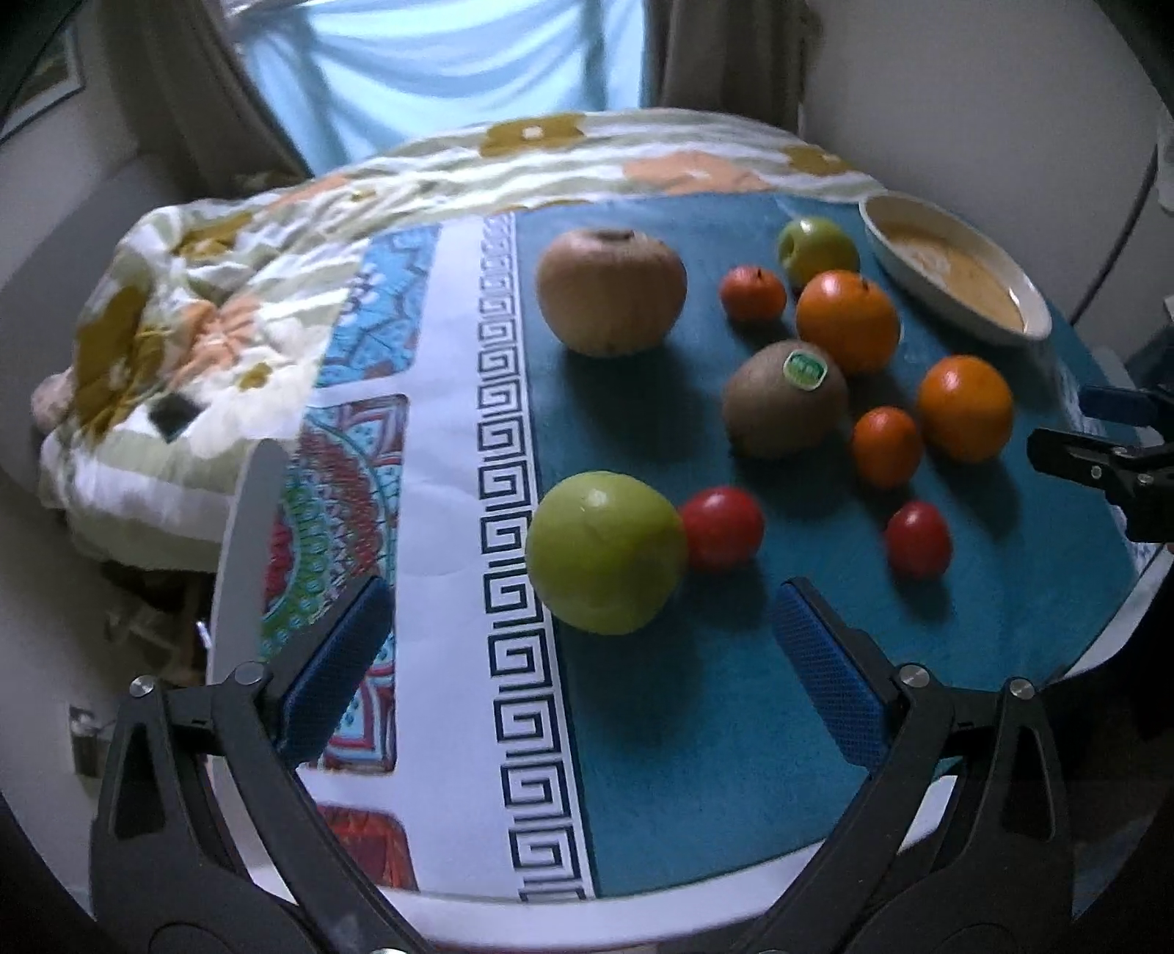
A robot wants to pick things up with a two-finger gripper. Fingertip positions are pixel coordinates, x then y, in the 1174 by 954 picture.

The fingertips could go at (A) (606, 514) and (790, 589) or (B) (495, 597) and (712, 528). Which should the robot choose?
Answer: B

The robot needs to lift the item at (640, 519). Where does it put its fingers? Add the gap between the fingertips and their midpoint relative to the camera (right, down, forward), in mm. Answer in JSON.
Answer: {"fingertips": [[500, 569], [713, 561]], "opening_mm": 74, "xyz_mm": [8, 41, 149]}

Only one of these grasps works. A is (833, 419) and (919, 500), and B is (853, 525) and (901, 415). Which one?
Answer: B

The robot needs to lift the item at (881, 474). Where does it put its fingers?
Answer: [[828, 487], [930, 463]]

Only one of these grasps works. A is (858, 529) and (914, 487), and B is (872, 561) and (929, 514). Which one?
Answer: B

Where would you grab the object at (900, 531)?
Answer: [[869, 602], [944, 504]]

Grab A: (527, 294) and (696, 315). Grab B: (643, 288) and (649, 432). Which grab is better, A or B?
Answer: A

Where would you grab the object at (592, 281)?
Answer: [[520, 307], [696, 290]]

